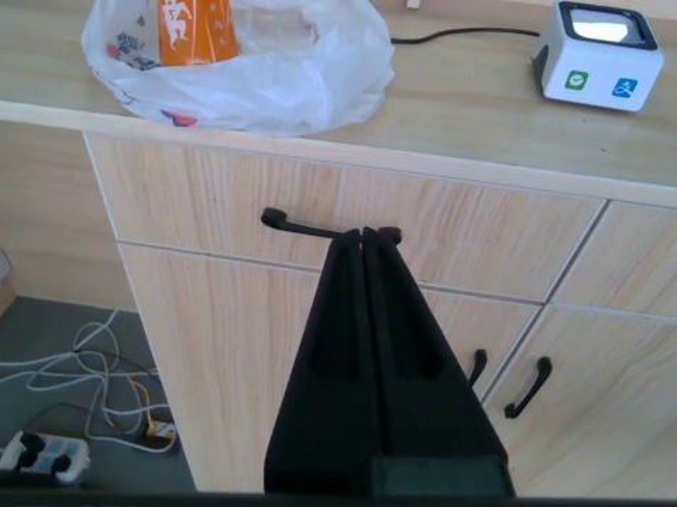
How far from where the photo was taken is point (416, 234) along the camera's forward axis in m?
0.44

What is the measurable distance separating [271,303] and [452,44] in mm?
377

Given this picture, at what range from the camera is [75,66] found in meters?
0.45

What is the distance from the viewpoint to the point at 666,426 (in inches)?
24.06

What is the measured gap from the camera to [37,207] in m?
1.14

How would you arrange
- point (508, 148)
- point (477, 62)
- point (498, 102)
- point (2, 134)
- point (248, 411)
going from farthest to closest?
point (2, 134) > point (248, 411) > point (477, 62) > point (498, 102) > point (508, 148)

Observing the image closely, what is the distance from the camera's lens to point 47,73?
0.44m

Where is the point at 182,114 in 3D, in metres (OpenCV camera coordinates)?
(-0.114, -0.102, 0.353)

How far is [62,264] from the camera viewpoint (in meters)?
1.28

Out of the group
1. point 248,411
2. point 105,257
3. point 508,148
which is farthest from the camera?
point 105,257

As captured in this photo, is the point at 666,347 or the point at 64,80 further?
the point at 666,347

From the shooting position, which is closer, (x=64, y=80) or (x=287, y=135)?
(x=287, y=135)

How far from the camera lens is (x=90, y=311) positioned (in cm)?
137.5

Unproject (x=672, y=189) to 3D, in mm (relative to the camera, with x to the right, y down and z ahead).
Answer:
(266, -51, 384)

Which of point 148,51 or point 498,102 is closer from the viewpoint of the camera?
point 148,51

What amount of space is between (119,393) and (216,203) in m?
0.99

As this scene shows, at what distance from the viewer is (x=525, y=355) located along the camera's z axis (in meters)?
0.54

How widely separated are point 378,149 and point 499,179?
0.335 feet

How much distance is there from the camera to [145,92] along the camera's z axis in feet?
1.12

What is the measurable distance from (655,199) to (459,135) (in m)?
0.16

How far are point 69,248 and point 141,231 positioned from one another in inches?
35.39

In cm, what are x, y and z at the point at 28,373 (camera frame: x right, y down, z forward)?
(-81.3, 31.9, 124.0)

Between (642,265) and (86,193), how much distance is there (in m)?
1.09
